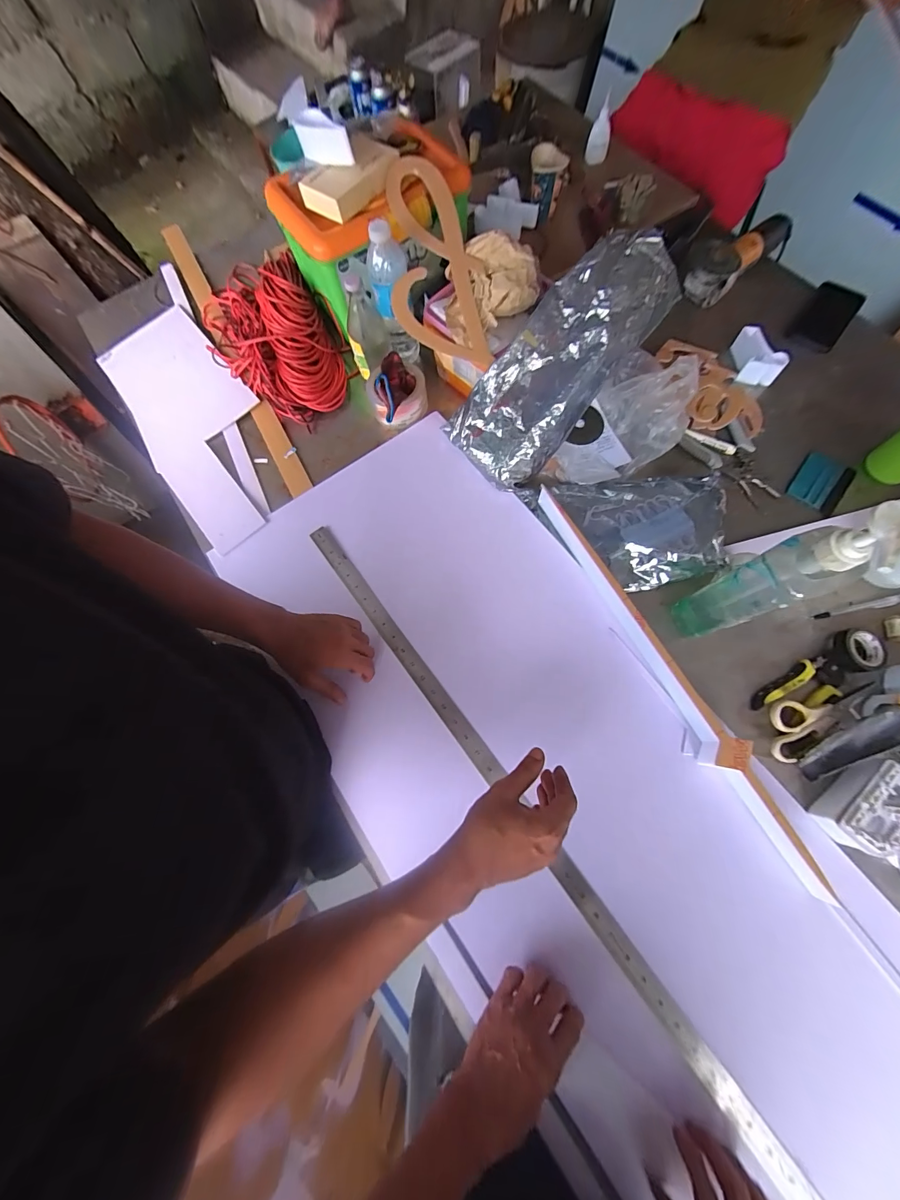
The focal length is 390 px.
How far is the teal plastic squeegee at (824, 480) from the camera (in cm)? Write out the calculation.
Edge pixels: (833, 459), (806, 506)
True span ≈ 8.5 cm
Apparent span = sqrt((833 - 806)^2 + (506 - 459)^2) = 54 px
Distance = focal length * true span / apparent span = 390 * 8.5 / 54 = 61.4 cm
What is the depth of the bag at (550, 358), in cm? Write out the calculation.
Edge pixels: (660, 235), (476, 465)
True span ≈ 44.1 cm
Apparent span = sqrt((660 - 476)^2 + (465 - 235)^2) = 295 px
Distance = focal length * true span / apparent span = 390 * 44.1 / 295 = 58.3 cm
